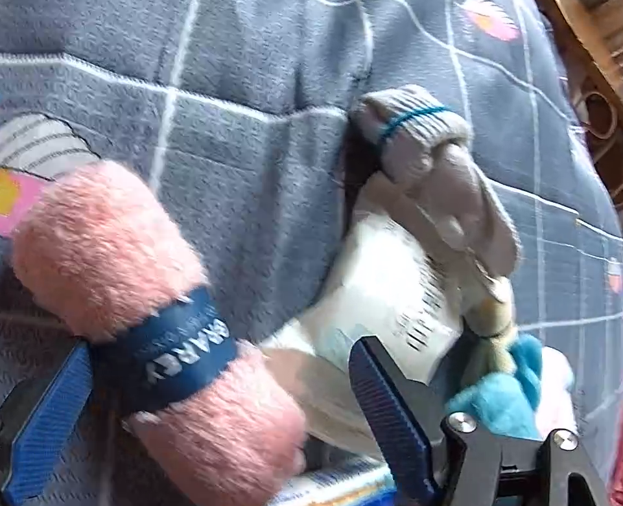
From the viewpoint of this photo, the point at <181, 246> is 10.9 cm away.
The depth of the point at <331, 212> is 18.0 cm.
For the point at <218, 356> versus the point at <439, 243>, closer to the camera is the point at <218, 356>.
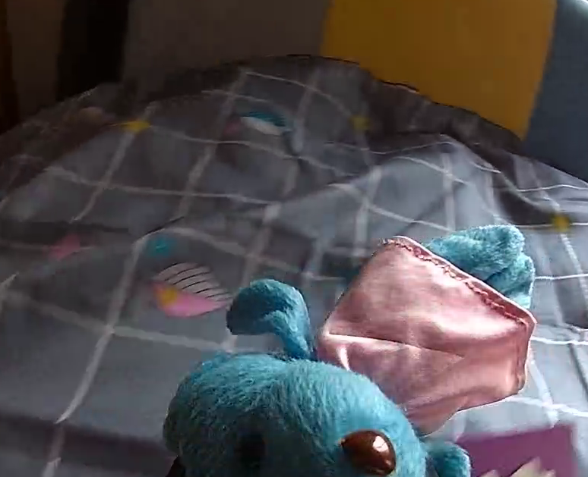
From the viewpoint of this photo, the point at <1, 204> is 45.7 cm away.
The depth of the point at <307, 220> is 46.7 cm.
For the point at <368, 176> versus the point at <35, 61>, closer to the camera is the point at <368, 176>.
